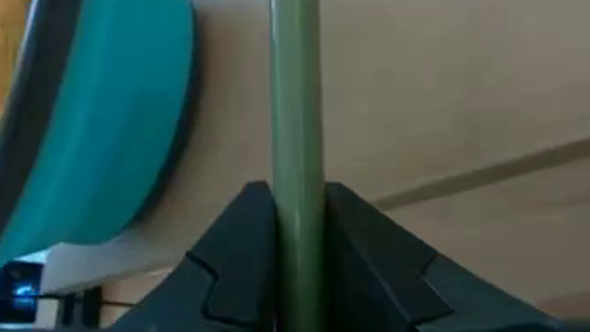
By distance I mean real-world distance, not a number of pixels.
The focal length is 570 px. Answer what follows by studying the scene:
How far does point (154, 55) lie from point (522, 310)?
0.177 m

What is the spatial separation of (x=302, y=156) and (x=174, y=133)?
0.467ft

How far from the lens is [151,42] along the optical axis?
21.1 centimetres

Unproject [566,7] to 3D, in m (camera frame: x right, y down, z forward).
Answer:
(0.060, -0.035, 0.129)

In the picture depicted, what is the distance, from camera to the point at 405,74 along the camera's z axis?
0.160 metres

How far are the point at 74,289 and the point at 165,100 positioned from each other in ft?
0.499

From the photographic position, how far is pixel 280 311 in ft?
0.297

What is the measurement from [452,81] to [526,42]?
20 mm

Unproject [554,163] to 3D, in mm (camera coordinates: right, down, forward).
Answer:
(58, -1, 134)

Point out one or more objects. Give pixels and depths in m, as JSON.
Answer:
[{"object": "thin grey-green stick", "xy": [296, 84], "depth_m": 0.097}]

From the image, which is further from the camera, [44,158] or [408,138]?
[44,158]

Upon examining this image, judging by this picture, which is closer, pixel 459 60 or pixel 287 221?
pixel 287 221

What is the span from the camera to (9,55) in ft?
0.879

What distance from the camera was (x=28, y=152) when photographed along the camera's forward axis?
0.172m

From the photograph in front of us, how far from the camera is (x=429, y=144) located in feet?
0.492

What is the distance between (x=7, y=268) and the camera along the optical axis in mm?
2099

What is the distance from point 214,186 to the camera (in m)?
0.220

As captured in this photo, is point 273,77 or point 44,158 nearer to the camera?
point 273,77
